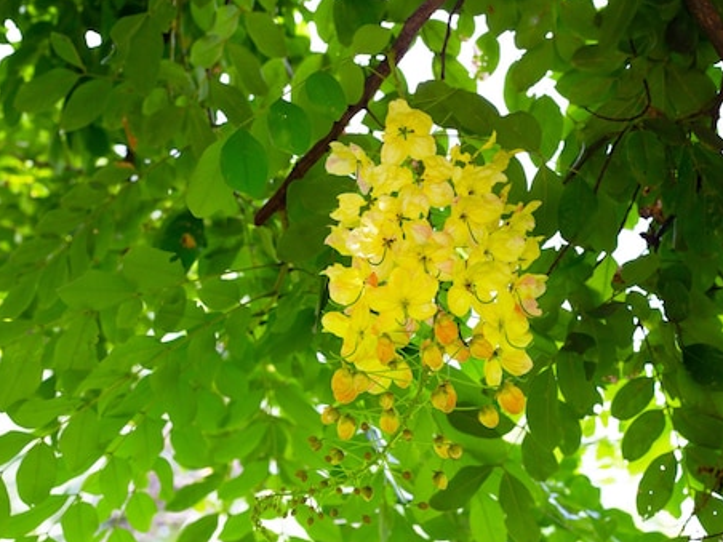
The yellow flower at column 407, row 296 has a depth from the camera of ninety centimetres.
In this image, the depth of the spot at column 693, row 67 is roughly one hundred twenty-five centimetres.
The camera's distance to the hanging flower bunch at column 429, row 271 comes out to ninety-one centimetres.
The picture puts the spot at column 714, row 472 at a depth of one hundred twenty-one centimetres.
In this image, the depth of the spot at column 711, row 510 is roughly one hundred nineteen centimetres.
